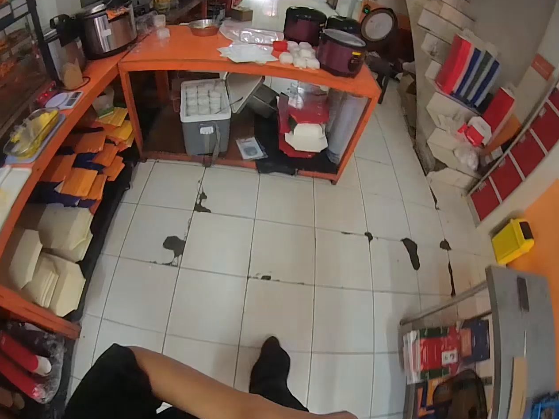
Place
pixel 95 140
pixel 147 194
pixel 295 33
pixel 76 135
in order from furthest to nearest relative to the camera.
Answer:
1. pixel 147 194
2. pixel 295 33
3. pixel 95 140
4. pixel 76 135

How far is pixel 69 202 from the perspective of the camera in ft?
3.84

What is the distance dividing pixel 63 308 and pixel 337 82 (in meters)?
1.83

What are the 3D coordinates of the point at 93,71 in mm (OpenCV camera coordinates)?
(-993, -809, 1105)

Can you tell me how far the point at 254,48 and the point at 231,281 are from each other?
1.37m

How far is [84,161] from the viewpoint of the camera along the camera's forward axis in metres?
1.22

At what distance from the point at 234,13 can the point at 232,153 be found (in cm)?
359.2

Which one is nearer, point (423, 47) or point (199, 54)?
point (199, 54)

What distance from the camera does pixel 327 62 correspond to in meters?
1.30

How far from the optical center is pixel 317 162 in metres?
1.95

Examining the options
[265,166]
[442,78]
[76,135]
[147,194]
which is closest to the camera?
[76,135]

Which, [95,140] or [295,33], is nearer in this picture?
[95,140]

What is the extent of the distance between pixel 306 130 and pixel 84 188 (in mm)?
1430

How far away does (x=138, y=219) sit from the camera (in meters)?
1.63

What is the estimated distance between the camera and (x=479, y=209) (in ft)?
7.54

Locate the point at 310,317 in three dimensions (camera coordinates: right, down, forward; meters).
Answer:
(0.190, 0.614, 1.458)

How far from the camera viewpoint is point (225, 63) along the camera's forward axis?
1296 mm

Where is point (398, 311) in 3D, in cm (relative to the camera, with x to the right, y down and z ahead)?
(81.2, 65.5, 159.4)

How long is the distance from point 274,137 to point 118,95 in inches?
45.68

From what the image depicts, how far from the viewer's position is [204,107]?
72.73 inches

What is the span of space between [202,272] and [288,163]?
3.229 feet

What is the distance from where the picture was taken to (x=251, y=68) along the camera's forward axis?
130.5 cm

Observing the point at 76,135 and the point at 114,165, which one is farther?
the point at 114,165
